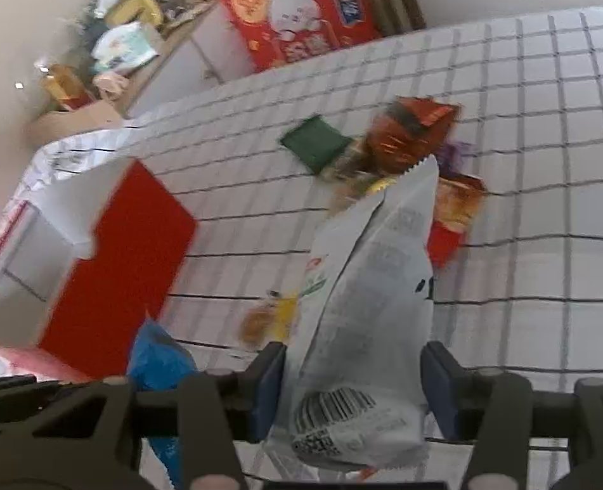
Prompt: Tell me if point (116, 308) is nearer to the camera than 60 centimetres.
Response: Yes

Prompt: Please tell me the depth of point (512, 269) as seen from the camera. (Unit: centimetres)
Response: 28.9 centimetres

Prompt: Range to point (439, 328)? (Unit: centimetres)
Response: 29.3 centimetres

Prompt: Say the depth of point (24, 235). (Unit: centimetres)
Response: 57.1 centimetres

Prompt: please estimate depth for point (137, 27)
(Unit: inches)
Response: 36.3 inches

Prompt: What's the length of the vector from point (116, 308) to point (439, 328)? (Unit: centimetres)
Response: 27.8 centimetres

